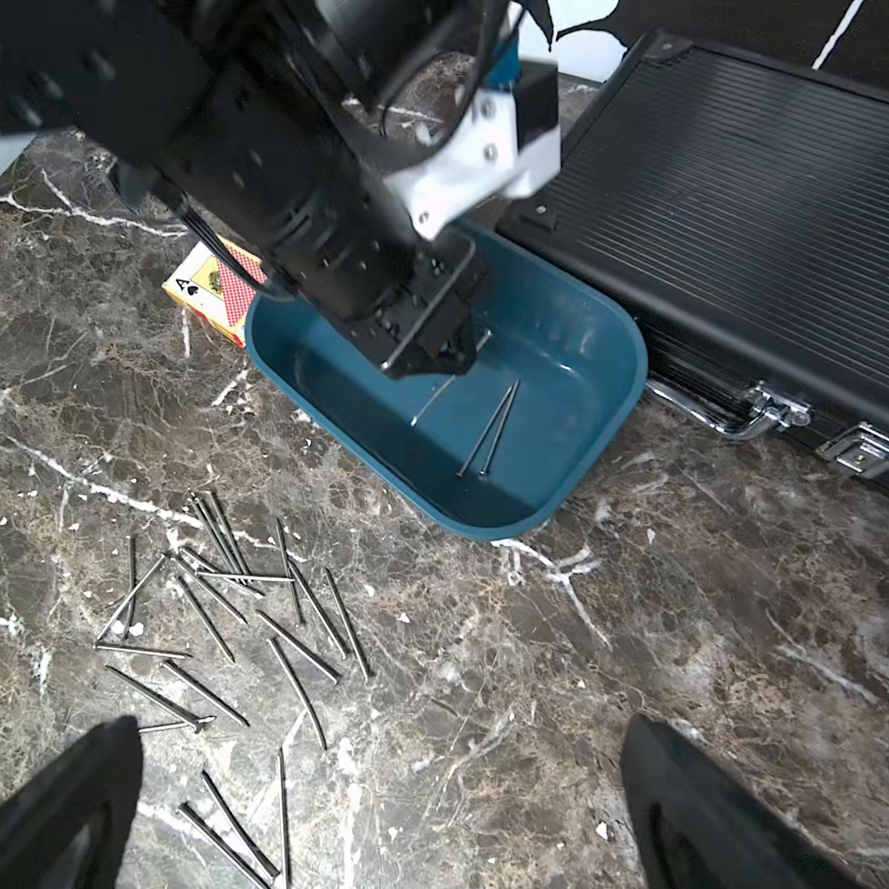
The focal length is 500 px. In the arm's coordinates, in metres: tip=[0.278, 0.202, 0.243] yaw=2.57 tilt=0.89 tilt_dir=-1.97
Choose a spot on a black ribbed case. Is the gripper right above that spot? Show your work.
Black ribbed case: at (843, 245)
Going straight down, the gripper lands at: (457, 703)
Gap right in the picture ~ 0.237 m
Gap up in the picture ~ 0.226 m
Picture right, in the arm's axes = (cos(yaw), sin(yaw)) = (cos(2.57), sin(2.57)) = (-0.841, 0.541)
Picture up, in the arm's axes = (-sin(yaw), cos(yaw)) = (-0.541, -0.841)
Move = gap right * picture right + gap up * picture up = 0.237 * (-0.841, 0.541) + 0.226 * (-0.541, -0.841) = (-0.322, -0.062) m
Goal = tip + move = (0.278, 0.202) + (-0.322, -0.062) = (-0.044, 0.140) m
Distance to move = sqrt((-0.322)**2 + (-0.062)**2) = 0.328 m
Lined up (within 0.02 m)? 0.328 >= 0.02, so no
